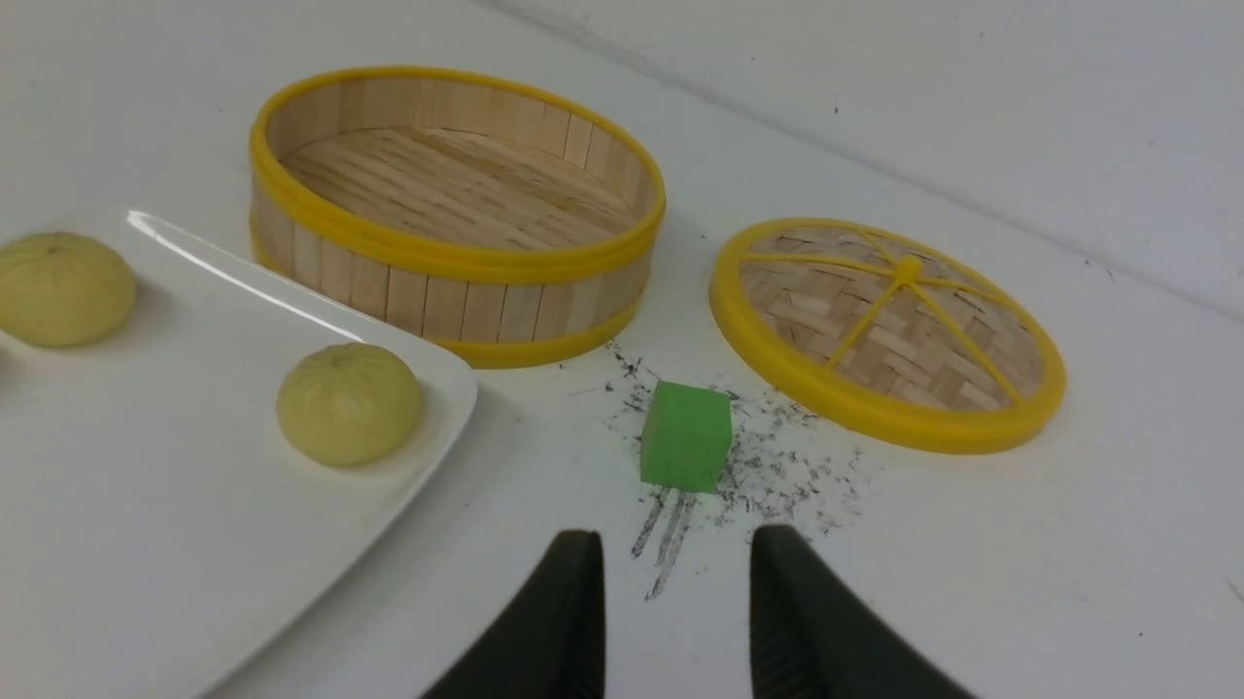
### What's the depth of the flat woven lid in this frame? I need it in centimeters. Tell me briefly.
Close to 49.9 cm.

### How much jaw opening does the green cube require? I need it in centimeters. Tell me briefly.
About 4.1 cm across.

### camera to the steamer basket distance pls
I need it in centimeters. Tell me briefly.
The camera is 50.7 cm from the steamer basket.

